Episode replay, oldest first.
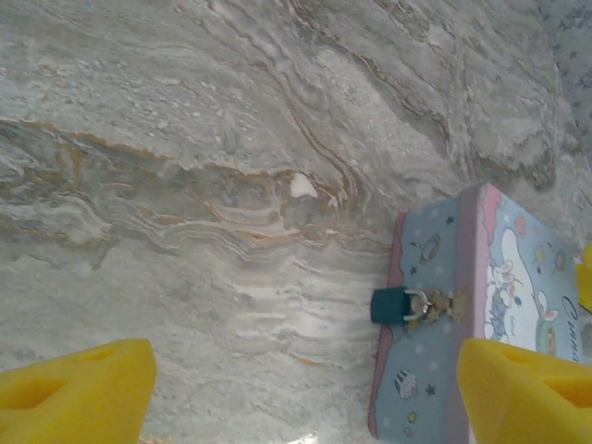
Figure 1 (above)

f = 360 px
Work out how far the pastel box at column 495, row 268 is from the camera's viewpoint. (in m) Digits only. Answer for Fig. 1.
0.223
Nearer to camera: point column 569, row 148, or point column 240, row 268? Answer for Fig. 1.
point column 240, row 268
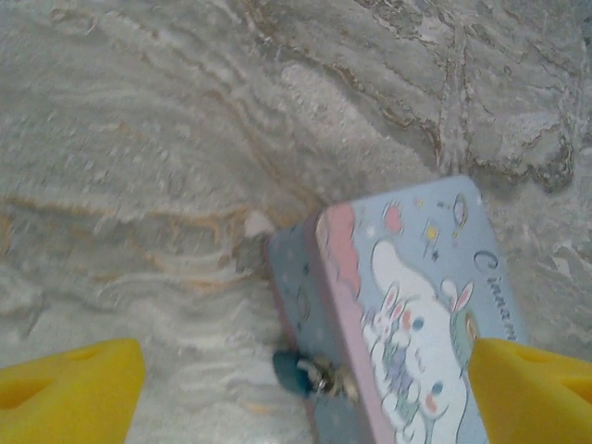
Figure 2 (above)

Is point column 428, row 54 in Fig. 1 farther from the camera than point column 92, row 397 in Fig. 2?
Yep.
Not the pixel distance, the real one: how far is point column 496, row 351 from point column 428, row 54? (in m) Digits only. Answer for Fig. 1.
0.385
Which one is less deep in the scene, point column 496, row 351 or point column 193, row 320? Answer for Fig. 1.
point column 496, row 351
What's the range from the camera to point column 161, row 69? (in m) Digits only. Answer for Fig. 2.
0.227
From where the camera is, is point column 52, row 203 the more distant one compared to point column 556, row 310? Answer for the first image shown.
Nope.
